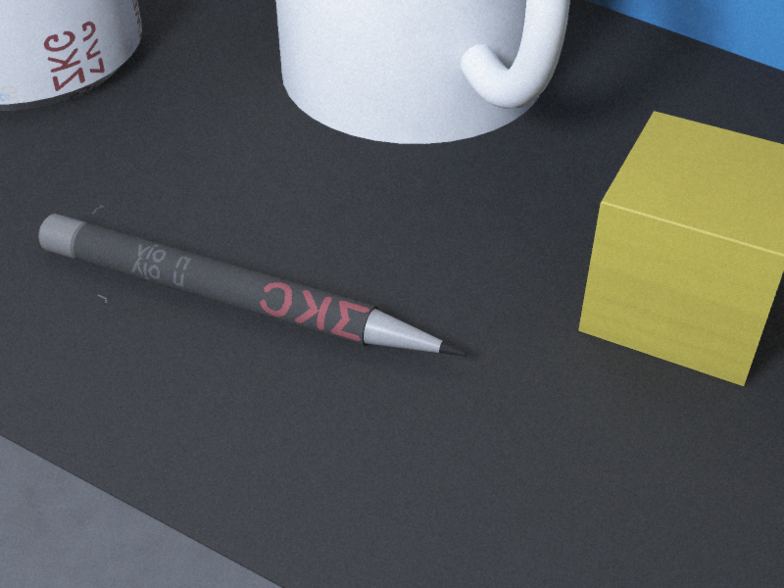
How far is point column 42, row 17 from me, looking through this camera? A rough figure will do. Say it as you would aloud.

Twenty-nine centimetres

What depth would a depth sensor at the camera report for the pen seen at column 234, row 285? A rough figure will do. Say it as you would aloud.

Twenty-four centimetres

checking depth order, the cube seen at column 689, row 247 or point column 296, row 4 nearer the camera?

The cube seen at column 689, row 247

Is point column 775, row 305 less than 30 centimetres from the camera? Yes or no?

Yes

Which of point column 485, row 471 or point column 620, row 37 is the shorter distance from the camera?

Point column 485, row 471

